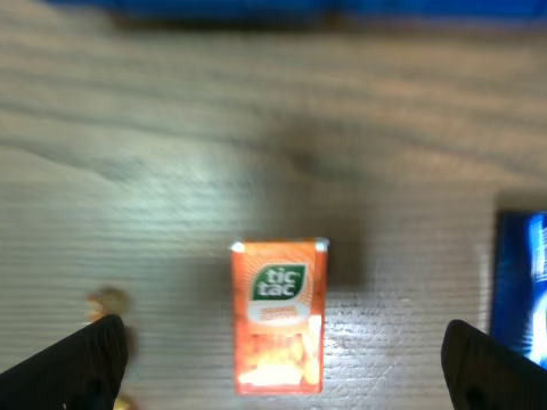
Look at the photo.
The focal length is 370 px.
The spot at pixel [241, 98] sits 15.5 cm from the camera.
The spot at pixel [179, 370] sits 16.0 cm from the camera.
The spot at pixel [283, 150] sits 15.7 cm from the camera.
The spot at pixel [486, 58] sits 15.7 cm from the camera.
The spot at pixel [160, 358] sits 15.9 cm from the camera.
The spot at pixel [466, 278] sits 16.3 cm from the camera.
